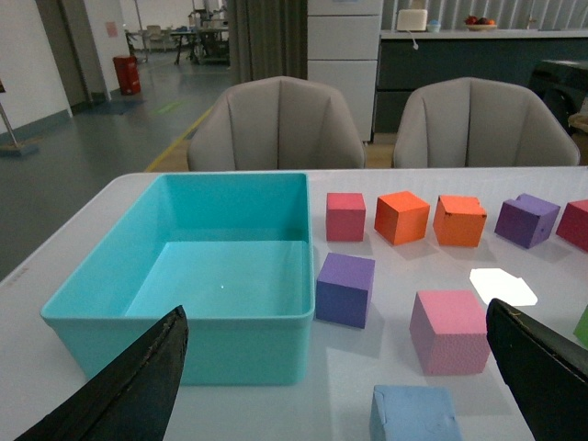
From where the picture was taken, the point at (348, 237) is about 57.7 cm away.
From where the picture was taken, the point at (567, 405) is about 7.4 cm away.
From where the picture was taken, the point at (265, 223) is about 60.1 cm away.
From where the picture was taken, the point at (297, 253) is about 55.6 cm away.
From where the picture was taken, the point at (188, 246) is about 57.6 cm away.
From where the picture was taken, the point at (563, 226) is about 57.2 cm away.
